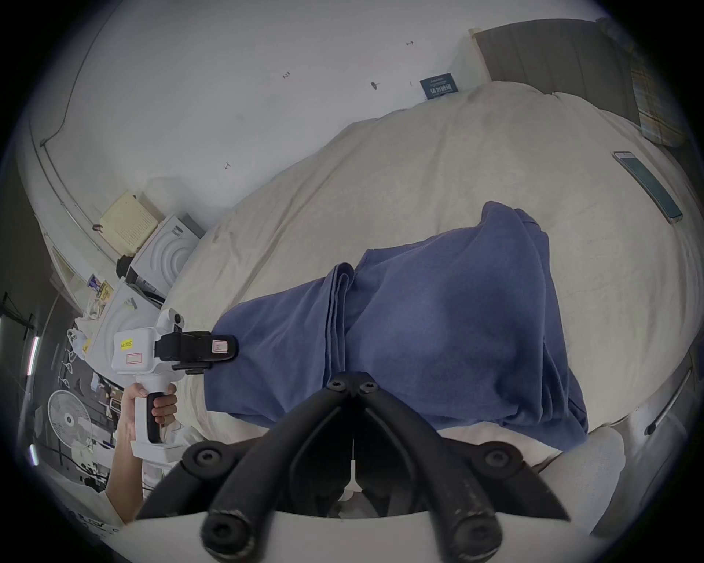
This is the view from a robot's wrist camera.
- Give me the direct distance from the spot at pixel [373, 396] to the spot at pixel [175, 234].
A: 1181 millimetres
B: 1727 millimetres
C: 808 millimetres
- B
- Say which is more distant from the camera: the spot at pixel [190, 160] or the spot at pixel [244, 426].
A: the spot at pixel [190, 160]
B: the spot at pixel [244, 426]
- A
- In this picture, how far from the camera is the spot at pixel [279, 350]?
A: 195 millimetres
B: 111 millimetres
- A
- What's the range from the camera to the spot at pixel [373, 396]?
A: 125 millimetres
B: 77 millimetres
- B
- For this image, determine the depth of the spot at pixel [175, 234].
A: 2317 millimetres
B: 1142 millimetres
C: 563 millimetres
- B
- Kindly provide the distance between the spot at pixel [214, 129] and the spot at pixel [279, 350].
A: 648 millimetres
B: 1379 millimetres
C: 946 millimetres
- B
